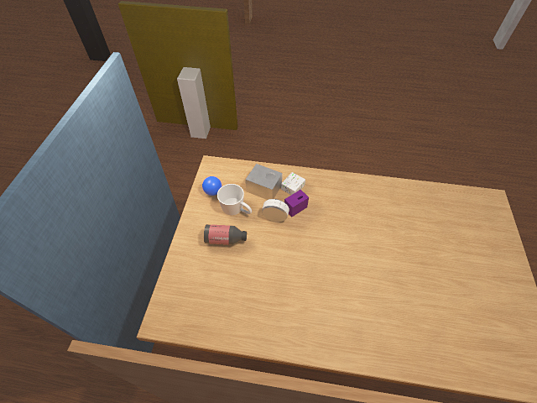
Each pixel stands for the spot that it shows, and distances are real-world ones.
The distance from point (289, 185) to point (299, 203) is 4 inches.
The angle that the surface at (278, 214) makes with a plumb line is 1 degree.
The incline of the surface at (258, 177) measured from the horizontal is 0 degrees.
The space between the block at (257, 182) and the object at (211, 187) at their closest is 3 inches.
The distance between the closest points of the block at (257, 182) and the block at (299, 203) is 2 inches.
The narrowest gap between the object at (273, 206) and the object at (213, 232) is 3 inches.
